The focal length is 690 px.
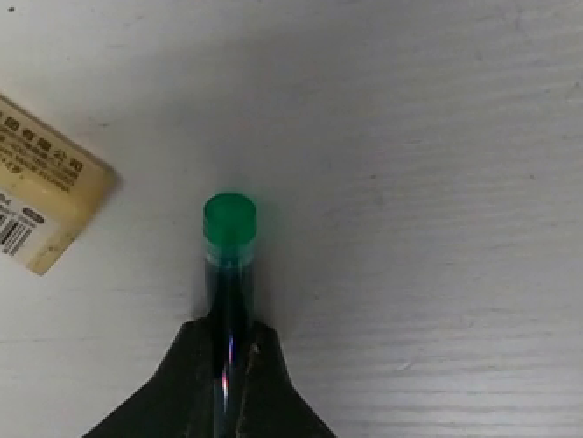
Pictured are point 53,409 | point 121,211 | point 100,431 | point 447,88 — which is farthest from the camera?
point 53,409

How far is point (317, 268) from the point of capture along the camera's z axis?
134mm

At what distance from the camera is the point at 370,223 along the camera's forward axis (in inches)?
4.95

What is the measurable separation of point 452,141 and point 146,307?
74 millimetres

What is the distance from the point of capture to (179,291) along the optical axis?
0.14 m

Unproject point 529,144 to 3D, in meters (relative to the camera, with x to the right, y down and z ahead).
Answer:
(0.038, -0.012, 0.112)

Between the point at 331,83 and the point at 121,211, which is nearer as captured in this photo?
the point at 331,83

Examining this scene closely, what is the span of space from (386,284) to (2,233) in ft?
0.24

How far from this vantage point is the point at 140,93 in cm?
11.3

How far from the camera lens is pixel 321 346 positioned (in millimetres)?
149

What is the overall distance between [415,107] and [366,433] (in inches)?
3.59

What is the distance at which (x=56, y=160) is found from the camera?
0.12m

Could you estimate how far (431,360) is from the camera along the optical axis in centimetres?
14.8

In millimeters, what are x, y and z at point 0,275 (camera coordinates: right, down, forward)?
(-63, 12, 146)

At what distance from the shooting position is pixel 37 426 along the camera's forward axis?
0.18 metres

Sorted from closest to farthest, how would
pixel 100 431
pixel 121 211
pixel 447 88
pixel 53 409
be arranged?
pixel 100 431 → pixel 447 88 → pixel 121 211 → pixel 53 409

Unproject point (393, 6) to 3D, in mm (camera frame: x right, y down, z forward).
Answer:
(14, -30, 100)

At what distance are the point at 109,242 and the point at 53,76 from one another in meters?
0.04

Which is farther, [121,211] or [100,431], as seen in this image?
[121,211]

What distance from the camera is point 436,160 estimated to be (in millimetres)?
116

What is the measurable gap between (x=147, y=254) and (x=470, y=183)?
0.208 feet

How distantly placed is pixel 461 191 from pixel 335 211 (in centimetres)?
2.2

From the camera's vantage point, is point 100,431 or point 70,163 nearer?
point 100,431
